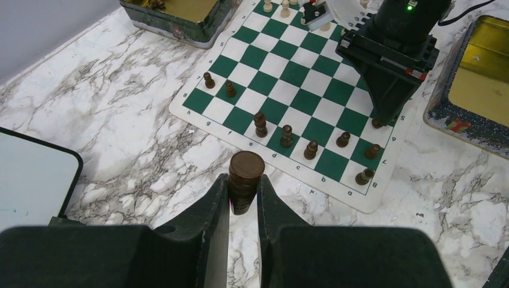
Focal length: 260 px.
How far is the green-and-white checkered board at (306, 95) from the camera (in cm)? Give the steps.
True size ≈ 33.2 cm
Opposite edges: (213, 47), (400, 145)
Size in the image = √((400 − 213)² + (145 − 47)²) = 211 px
Distance from the camera = focal length × true size ÷ size in the image = 260 × 33.2 ÷ 211 = 40.9 cm
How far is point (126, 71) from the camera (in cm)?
44.2
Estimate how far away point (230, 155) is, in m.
0.373
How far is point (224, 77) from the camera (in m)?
0.422
